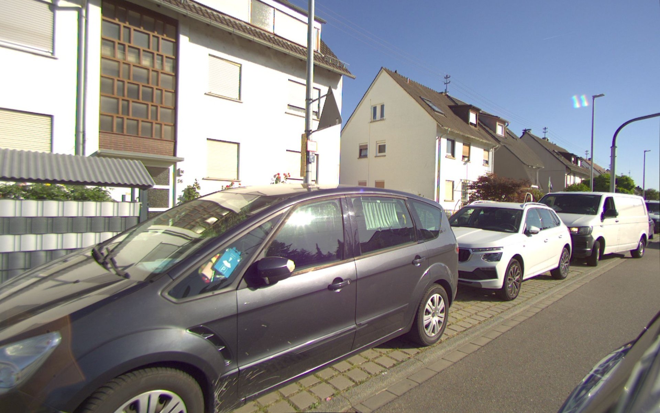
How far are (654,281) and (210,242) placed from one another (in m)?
8.71

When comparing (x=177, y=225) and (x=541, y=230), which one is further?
(x=541, y=230)

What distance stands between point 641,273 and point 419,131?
15.6 metres

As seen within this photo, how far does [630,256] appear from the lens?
34.5ft

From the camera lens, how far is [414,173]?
2236cm

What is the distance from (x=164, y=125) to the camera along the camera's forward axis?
10.6m

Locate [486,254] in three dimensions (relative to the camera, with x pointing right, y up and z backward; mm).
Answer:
(2471, -765, -5252)

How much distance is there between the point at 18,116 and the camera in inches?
331

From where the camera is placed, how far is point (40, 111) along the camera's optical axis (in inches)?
340

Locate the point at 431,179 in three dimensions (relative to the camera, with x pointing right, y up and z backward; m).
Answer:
(6.67, 1.38, -21.38)

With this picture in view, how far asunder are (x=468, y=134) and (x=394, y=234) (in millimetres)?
21112

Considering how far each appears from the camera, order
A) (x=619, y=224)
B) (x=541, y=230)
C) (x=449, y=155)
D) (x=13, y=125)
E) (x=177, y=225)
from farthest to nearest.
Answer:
(x=449, y=155), (x=619, y=224), (x=13, y=125), (x=541, y=230), (x=177, y=225)

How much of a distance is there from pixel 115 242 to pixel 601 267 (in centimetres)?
1034

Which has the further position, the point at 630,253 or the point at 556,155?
the point at 556,155

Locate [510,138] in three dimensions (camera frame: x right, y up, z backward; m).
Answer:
(16.01, 5.36, -29.49)

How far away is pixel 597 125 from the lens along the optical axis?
74.2 feet

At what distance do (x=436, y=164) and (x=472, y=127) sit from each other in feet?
18.4

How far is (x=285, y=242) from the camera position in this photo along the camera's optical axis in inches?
170

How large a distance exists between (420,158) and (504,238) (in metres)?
17.2

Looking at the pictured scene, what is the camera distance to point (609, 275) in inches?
292

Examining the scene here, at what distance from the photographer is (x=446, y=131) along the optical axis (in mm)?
21590

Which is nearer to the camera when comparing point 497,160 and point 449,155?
point 449,155

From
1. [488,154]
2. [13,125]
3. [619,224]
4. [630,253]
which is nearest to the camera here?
[13,125]
